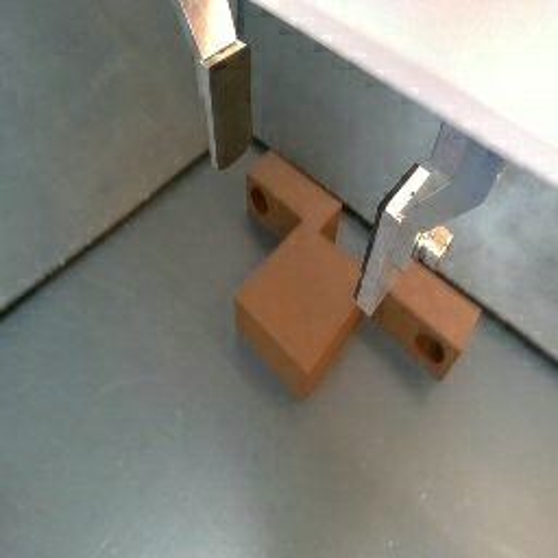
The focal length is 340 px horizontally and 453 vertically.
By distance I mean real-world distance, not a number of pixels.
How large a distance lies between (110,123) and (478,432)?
1.015 feet

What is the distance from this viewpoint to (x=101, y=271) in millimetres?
257

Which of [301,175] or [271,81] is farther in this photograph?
[271,81]

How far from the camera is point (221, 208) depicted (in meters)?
0.294

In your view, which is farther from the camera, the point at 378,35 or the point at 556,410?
the point at 556,410

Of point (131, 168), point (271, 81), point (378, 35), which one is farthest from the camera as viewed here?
point (271, 81)

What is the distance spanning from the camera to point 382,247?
118 mm

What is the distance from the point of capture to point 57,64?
24.6cm

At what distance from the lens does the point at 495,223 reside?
0.240 meters

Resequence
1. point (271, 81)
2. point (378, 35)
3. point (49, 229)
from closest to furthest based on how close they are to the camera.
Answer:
1. point (378, 35)
2. point (49, 229)
3. point (271, 81)

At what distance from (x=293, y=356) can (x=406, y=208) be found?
103mm

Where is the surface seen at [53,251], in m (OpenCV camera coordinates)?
(-0.160, -0.016, 0.247)

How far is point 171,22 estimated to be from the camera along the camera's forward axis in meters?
0.297

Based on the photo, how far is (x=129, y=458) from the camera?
0.636 ft

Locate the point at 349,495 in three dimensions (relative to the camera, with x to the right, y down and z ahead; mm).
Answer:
(43, 89, 189)

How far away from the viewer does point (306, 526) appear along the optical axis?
18.1 cm

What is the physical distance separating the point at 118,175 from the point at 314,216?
159mm

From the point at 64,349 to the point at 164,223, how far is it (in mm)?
103

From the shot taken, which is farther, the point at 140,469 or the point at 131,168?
the point at 131,168

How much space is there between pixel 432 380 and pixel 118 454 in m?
0.198

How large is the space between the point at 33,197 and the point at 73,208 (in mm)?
25

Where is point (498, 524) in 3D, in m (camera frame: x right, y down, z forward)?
(0.123, 0.099, 0.184)

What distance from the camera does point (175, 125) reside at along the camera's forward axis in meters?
0.301
